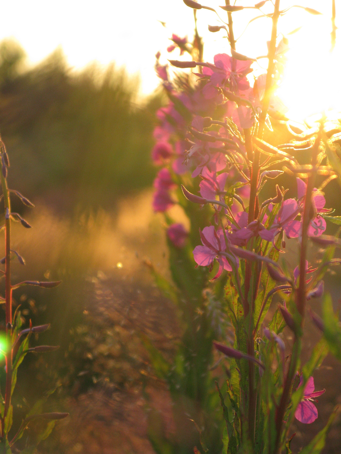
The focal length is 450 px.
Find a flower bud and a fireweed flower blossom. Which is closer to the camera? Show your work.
Flower bud: at (228, 351), depth ≈ 19.1 cm
Fireweed flower blossom: at (226, 75), depth ≈ 23.1 cm
Depths: 19.1 < 23.1
Closer: flower bud
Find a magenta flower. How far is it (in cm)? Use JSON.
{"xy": [317, 204], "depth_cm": 22.7}
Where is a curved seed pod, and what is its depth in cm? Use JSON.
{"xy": [43, 348], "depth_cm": 27.2}
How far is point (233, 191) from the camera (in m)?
0.244
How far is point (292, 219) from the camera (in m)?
0.217
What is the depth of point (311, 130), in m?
0.186
